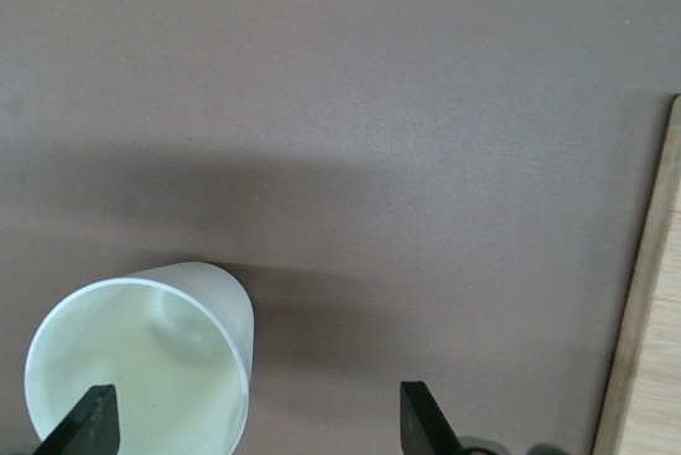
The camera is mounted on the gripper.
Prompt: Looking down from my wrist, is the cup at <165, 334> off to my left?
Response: yes

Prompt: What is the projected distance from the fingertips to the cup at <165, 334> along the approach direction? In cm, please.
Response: 7 centimeters

